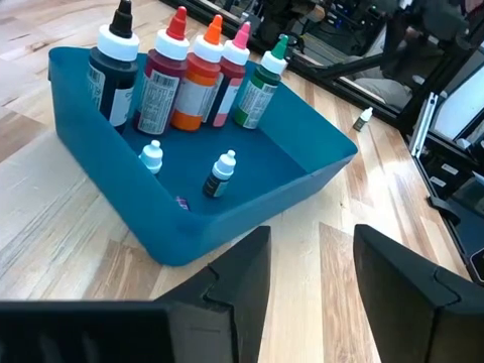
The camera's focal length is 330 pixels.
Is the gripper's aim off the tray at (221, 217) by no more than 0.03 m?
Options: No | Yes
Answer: No
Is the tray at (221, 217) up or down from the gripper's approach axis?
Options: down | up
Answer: down
